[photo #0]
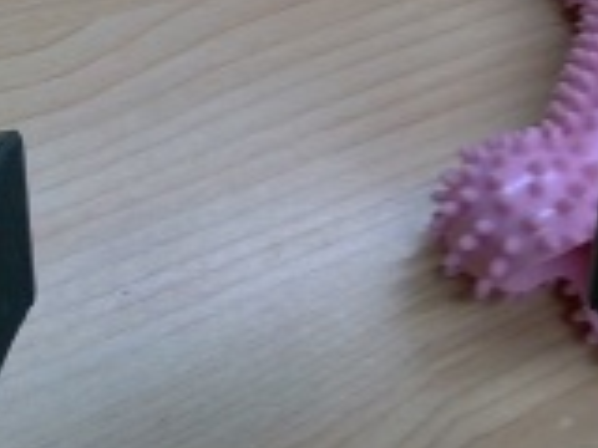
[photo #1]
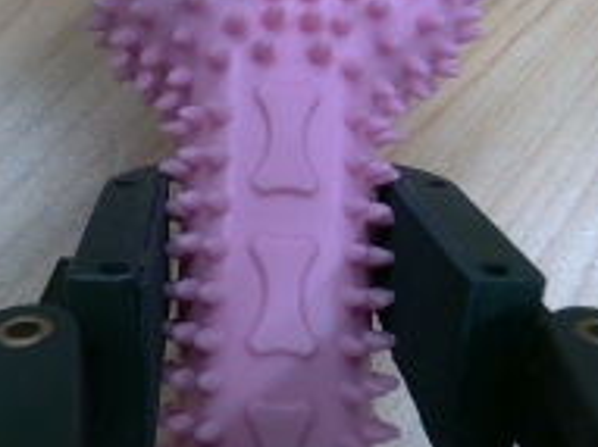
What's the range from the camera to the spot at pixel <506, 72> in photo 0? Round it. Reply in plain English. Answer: Somewhere near 20 centimetres.
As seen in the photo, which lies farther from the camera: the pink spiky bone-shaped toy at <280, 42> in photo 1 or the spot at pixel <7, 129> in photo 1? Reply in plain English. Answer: The spot at pixel <7, 129> in photo 1 is deeper.
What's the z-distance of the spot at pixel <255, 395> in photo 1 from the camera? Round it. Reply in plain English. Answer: Close to 7 centimetres.
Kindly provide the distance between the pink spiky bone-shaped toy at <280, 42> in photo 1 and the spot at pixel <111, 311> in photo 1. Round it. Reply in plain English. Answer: About 4 centimetres, straight-line.
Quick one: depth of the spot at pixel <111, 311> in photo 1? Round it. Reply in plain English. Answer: It's roughly 7 centimetres from the lens.
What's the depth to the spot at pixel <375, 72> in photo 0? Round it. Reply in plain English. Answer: Roughly 19 centimetres.
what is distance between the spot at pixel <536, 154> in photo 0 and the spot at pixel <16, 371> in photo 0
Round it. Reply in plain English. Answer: Best guess: 10 centimetres.
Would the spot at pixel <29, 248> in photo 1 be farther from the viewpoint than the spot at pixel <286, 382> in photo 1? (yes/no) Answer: yes
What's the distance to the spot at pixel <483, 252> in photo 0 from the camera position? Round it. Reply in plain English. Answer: Its depth is about 16 centimetres.
